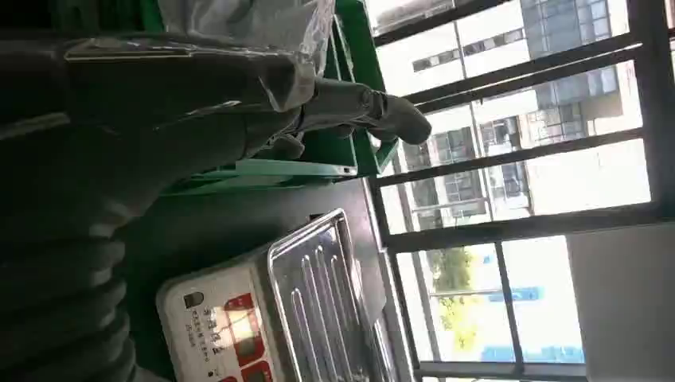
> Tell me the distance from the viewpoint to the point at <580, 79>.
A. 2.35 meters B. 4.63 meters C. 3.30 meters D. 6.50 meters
A
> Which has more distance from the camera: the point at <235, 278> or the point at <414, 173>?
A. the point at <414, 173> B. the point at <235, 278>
A
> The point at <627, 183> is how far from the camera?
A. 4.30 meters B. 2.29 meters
B
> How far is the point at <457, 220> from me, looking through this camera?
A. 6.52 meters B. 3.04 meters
B
